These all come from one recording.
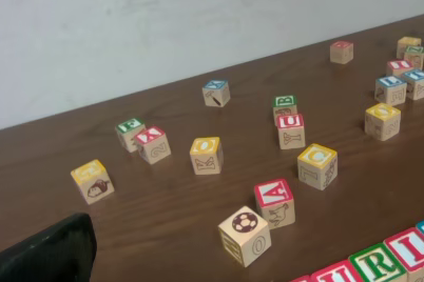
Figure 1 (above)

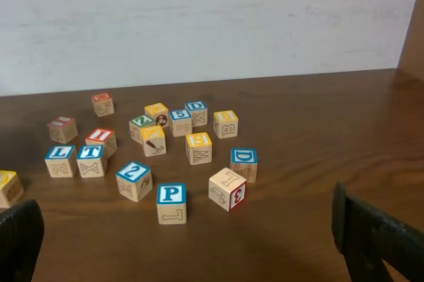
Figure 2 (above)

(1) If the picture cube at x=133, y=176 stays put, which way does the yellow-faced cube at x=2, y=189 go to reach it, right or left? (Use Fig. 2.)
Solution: Right.
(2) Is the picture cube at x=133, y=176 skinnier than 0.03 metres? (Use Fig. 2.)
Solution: No.
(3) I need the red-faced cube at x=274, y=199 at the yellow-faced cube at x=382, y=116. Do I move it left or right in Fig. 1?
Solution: Right.
